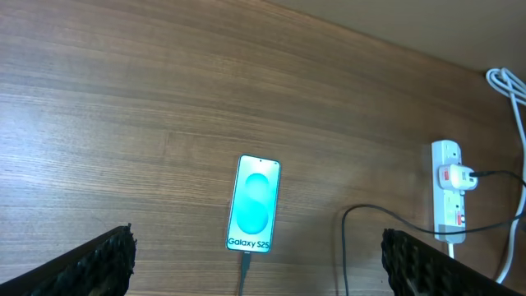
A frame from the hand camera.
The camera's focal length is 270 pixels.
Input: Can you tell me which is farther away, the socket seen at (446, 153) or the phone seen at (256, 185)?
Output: The socket lies farther out.
